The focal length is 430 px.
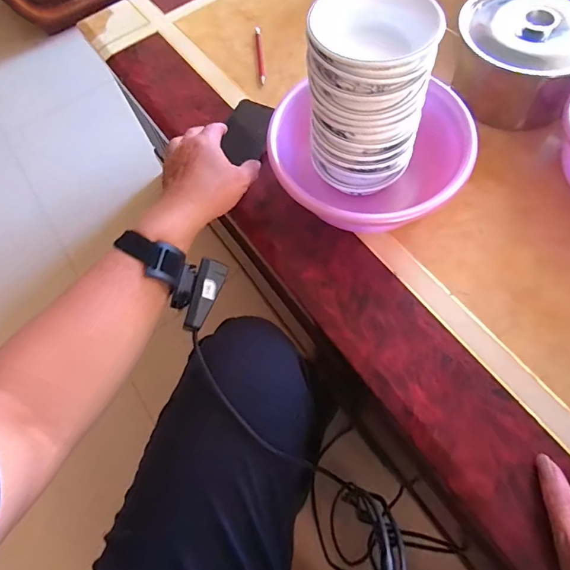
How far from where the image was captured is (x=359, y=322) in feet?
1.508

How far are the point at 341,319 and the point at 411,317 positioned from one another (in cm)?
7.2

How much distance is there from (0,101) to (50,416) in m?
1.330

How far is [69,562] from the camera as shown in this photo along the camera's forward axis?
1.529ft

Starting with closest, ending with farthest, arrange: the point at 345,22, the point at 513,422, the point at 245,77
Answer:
the point at 345,22 < the point at 513,422 < the point at 245,77

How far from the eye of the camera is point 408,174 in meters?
0.485

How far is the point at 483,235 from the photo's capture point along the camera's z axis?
48.5 cm

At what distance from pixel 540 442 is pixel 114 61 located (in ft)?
2.570

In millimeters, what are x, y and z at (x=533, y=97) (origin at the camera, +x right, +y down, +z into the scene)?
(315, -237, 505)

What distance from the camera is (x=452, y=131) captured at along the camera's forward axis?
1.456 ft

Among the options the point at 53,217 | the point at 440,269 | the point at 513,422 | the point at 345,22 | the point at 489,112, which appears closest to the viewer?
the point at 345,22

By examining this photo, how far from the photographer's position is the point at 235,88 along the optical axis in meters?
0.618

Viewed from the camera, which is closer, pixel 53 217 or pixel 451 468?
pixel 451 468

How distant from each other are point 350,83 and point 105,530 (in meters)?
0.507

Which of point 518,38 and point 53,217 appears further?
point 53,217

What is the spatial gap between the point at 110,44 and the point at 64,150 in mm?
775

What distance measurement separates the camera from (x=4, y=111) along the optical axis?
1257 millimetres

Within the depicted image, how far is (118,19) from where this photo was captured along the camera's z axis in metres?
0.710

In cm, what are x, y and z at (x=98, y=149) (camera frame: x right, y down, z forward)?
(-61.9, -45.5, 138.4)

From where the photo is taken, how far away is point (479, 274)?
468 mm

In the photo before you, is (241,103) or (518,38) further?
(241,103)

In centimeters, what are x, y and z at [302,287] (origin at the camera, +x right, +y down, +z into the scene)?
(2.0, 0.0, 48.3)

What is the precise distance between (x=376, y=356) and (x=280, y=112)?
290mm
